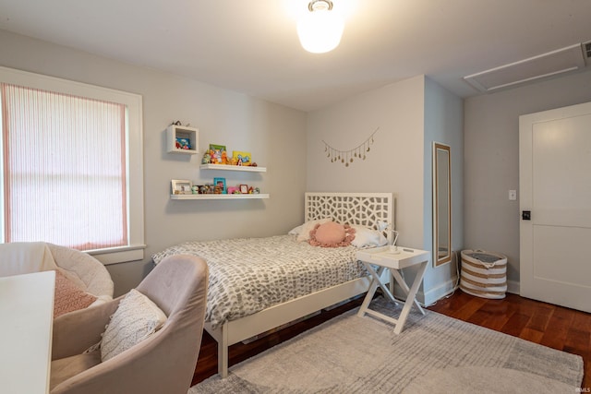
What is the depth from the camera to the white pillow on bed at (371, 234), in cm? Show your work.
Edges: (351, 242), (387, 242)
Physical span across the line of sight ≈ 37.6 cm
Apparent span = 387 − 351 = 36 px
Focal length ≈ 270 px
Distance from the camera = focal length × physical span ÷ apparent span = 270 × 37.6 ÷ 36 = 282.0 cm
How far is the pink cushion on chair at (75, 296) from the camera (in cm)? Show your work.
Edges: (57, 268), (57, 317)
Physical span across the line of sight ≈ 28.7 cm
Apparent span = 317 − 268 = 49 px
Distance from the camera = focal length × physical span ÷ apparent span = 270 × 28.7 ÷ 49 = 158.1 cm
